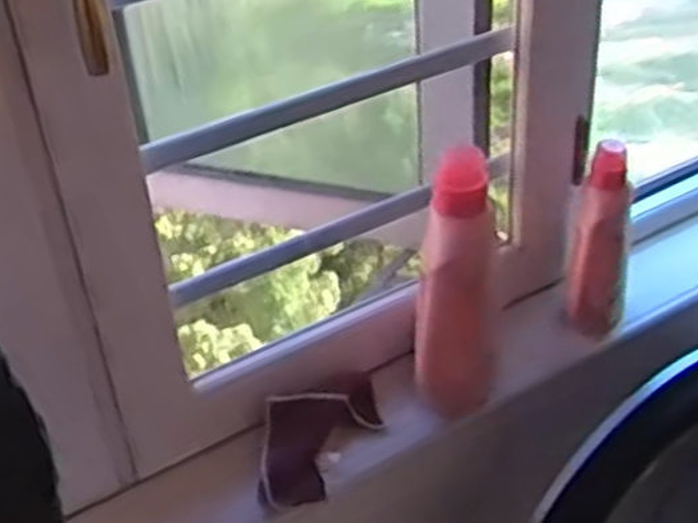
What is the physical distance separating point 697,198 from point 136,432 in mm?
841

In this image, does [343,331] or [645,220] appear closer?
[343,331]

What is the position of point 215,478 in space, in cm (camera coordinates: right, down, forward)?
(-14.9, 24.3, 107.3)

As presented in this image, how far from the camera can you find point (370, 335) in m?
1.103

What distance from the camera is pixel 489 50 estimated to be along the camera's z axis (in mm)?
1107

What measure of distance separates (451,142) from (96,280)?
486mm

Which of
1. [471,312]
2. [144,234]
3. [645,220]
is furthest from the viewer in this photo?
[645,220]

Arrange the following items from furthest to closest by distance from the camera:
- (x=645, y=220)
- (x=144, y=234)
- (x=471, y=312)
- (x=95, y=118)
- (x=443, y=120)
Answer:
(x=645, y=220)
(x=443, y=120)
(x=471, y=312)
(x=144, y=234)
(x=95, y=118)

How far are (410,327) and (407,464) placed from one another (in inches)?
6.71

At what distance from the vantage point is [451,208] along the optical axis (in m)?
1.004

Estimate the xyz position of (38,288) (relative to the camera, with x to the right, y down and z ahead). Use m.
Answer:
(-0.286, 0.025, 0.885)

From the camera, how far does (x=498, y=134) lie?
119.1 centimetres

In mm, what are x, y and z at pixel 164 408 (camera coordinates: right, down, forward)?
(-194, 156, 1014)

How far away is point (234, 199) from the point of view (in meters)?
1.497

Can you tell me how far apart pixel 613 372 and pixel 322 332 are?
1.149 feet

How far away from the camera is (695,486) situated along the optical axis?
1066 millimetres

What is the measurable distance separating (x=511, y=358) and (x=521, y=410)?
7.3 centimetres

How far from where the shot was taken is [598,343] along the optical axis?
113.4 cm

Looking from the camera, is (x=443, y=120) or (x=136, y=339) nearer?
(x=136, y=339)

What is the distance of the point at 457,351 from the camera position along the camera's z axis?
1.042 metres

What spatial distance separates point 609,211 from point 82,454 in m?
0.615

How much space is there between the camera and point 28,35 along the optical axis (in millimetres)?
781

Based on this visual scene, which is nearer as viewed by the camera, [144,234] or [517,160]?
[144,234]
